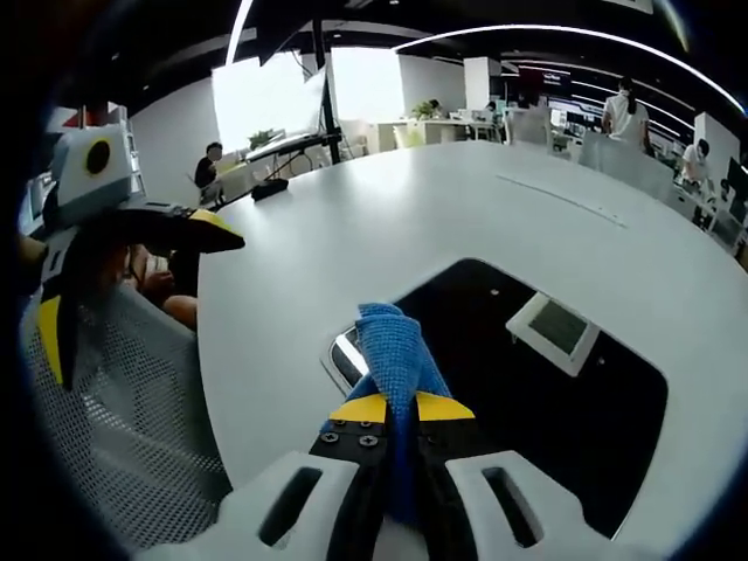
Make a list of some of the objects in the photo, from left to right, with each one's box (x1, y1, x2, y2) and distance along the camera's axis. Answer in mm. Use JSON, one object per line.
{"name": "green potted plant", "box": [249, 130, 272, 151], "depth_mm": 2142}
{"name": "green potted plant", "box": [411, 101, 436, 120], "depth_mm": 3674}
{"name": "gray mesh chair", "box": [504, 108, 553, 154], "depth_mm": 1505}

